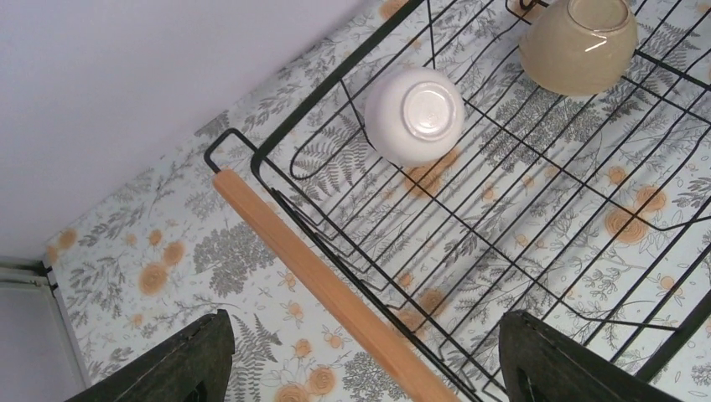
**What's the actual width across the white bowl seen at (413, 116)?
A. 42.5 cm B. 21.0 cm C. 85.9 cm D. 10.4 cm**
D

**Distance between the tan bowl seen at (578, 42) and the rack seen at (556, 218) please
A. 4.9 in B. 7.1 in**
B

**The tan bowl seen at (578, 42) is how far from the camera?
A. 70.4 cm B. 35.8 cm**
B

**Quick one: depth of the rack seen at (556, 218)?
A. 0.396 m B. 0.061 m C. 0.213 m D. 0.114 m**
A

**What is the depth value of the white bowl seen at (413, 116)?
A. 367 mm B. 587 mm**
A

